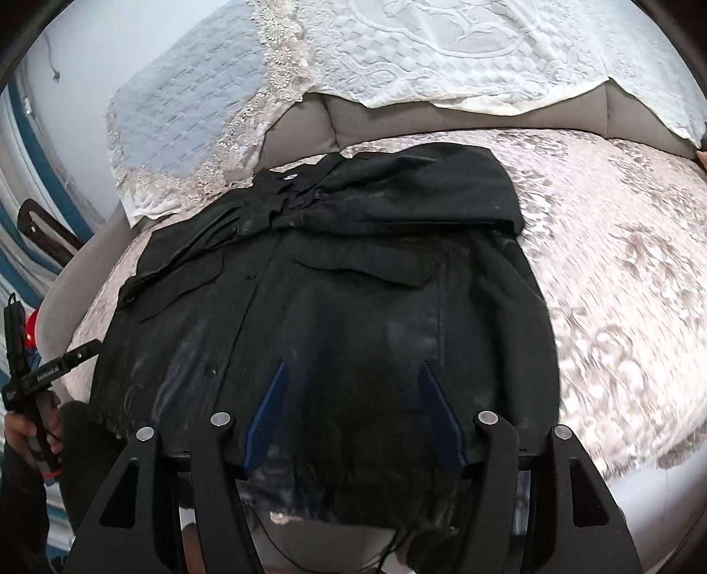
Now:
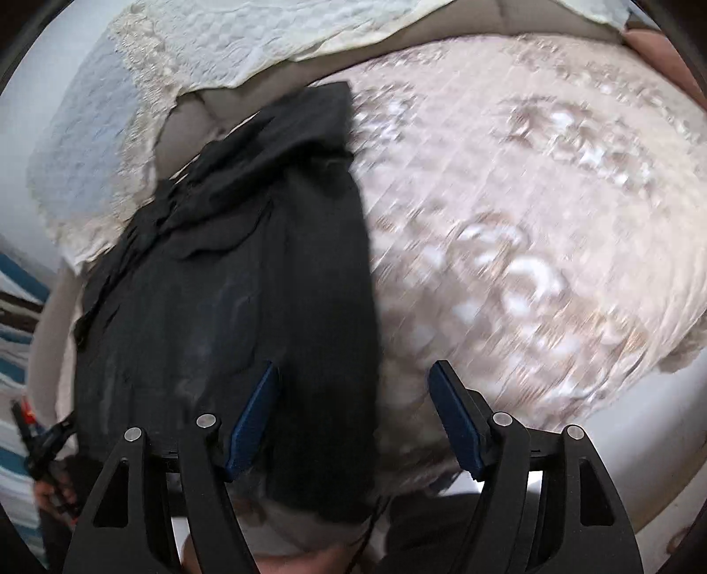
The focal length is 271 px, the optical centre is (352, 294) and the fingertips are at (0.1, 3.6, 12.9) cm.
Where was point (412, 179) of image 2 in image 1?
[567, 282]
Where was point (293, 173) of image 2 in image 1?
[479, 238]
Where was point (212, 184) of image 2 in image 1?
[364, 205]
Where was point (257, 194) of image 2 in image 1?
[426, 237]
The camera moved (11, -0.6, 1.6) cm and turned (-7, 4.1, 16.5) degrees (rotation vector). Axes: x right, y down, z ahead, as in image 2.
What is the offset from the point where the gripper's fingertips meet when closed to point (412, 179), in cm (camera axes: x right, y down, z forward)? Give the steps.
Same point in image 1: (567, 282)
Lens distortion: too large to triangulate
Depth ≈ 15.7 cm
Right of the camera ≈ 3.8 cm
Down from the camera ≈ -7.3 cm
From the fingertips = (right, down, depth) - fingertips = (3.8, -7.3, 15.7) - (0.1, 3.6, 12.9) = (3.7, -10.9, 2.8) cm
Would the fingertips close on that exact spot? no
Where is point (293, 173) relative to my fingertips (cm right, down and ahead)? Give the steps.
Same point in image 1: (479, 238)
Lens distortion: too large to triangulate
Depth ≈ 17.7 cm
Right of the camera ≈ -4.2 cm
Down from the camera ≈ -8.6 cm
From the fingertips = (right, down, depth) - fingertips = (-4.2, -8.6, 17.7) - (0.1, 3.6, 12.9) = (-4.3, -12.2, 4.8) cm
Would the fingertips close on that exact spot? no
